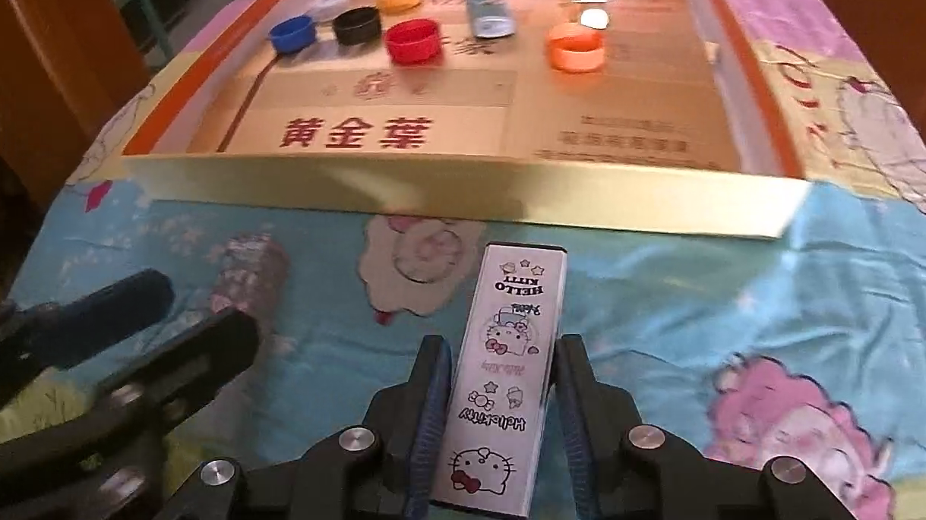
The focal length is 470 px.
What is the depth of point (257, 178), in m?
0.17
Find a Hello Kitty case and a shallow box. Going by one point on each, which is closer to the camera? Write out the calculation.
Hello Kitty case: pixel (504, 376), depth ≈ 11.4 cm
Shallow box: pixel (393, 194), depth ≈ 16.7 cm
Depths: 11.4 < 16.7
Closer to the camera: Hello Kitty case
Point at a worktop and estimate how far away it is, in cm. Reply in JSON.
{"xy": [857, 300], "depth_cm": 14.0}
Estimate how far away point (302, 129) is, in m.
0.21
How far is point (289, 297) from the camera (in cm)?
15.8
